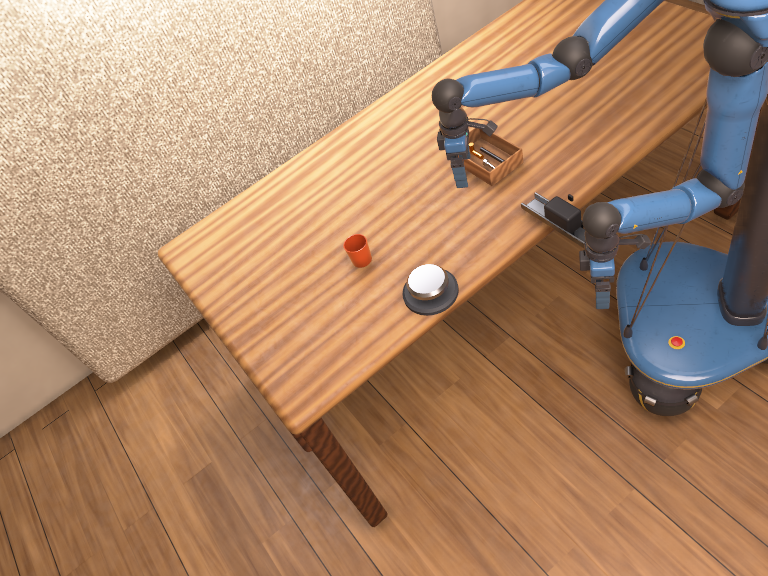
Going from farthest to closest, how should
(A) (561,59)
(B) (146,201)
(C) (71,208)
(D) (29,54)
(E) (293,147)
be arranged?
1. (E) (293,147)
2. (B) (146,201)
3. (C) (71,208)
4. (D) (29,54)
5. (A) (561,59)

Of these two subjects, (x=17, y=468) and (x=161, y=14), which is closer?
(x=161, y=14)

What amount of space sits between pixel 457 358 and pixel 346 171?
85.4 centimetres

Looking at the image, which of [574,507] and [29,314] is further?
[29,314]

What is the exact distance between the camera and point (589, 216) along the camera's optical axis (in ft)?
4.410

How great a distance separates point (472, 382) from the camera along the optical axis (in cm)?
245.7

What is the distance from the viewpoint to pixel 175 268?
2.076 m

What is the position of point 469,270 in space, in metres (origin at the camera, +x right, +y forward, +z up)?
(0.230, 1.777, 0.047)

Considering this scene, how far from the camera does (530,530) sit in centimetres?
208.4

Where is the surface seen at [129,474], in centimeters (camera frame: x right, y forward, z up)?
(-99.3, 258.4, -72.8)

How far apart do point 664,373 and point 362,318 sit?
0.956 meters

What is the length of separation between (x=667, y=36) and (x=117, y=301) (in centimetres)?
219.4

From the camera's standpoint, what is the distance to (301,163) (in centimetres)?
224.2

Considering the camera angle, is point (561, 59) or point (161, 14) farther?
point (161, 14)

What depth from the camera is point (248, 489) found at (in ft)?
7.927

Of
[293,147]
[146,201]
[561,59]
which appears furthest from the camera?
[293,147]

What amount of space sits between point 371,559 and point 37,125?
1.735 meters

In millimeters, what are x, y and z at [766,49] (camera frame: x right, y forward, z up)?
(660, 1141, 411)

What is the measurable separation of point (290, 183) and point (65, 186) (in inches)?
29.79

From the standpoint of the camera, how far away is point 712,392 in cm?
221.0

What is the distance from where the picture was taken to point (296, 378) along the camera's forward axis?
1.701 m

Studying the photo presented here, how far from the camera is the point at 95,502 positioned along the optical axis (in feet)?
8.346

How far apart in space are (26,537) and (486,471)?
1765mm
